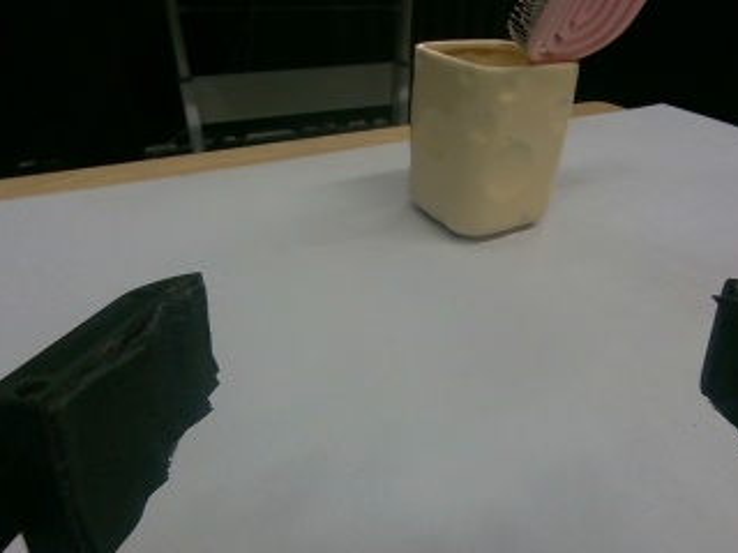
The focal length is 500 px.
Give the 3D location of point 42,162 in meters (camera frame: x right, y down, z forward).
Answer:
(-0.974, -0.342, 1.578)

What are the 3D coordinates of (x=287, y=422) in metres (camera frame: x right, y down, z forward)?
(-0.033, 0.061, 0.210)

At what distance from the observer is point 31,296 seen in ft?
0.926

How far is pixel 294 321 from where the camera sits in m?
0.264

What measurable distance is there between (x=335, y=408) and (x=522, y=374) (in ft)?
0.291

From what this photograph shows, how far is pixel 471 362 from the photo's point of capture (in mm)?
239

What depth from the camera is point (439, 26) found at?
1.724m

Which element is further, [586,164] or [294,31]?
[294,31]

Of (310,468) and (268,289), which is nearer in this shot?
(310,468)

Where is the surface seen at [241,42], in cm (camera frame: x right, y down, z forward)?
(-41.8, -77.1, 168.3)

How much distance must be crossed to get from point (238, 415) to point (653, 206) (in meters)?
0.345

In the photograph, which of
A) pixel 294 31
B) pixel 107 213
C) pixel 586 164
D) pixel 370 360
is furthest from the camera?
pixel 294 31

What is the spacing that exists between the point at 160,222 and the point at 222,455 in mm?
203

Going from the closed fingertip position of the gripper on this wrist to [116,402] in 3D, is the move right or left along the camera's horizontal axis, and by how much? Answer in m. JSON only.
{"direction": "left", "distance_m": 0.052}

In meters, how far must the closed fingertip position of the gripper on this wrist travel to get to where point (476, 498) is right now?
0.103

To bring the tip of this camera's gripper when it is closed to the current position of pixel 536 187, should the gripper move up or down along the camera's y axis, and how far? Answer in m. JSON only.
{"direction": "up", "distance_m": 0.066}

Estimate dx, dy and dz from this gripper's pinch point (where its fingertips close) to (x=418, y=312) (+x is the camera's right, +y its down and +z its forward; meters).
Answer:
(0.008, 0.012, 0.159)

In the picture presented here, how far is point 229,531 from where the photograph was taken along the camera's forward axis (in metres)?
0.173

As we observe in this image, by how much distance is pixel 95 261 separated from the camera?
0.311 m

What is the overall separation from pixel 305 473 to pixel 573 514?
9.9 cm

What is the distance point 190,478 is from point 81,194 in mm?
277

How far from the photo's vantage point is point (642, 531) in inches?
6.64

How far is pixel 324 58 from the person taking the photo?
5.830ft

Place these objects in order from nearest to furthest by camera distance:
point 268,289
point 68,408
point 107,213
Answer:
point 68,408, point 268,289, point 107,213

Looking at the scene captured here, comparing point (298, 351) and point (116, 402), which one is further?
point (298, 351)

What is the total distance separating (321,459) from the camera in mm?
196

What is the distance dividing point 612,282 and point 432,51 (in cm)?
17.8
